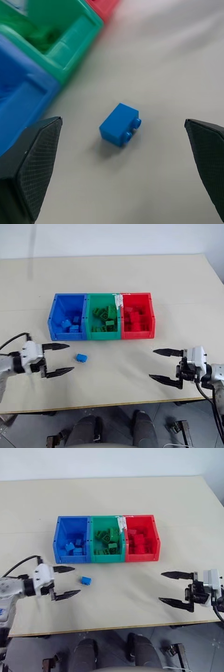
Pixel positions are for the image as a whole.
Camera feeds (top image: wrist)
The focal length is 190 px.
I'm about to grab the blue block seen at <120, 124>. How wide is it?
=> ~0.026 m
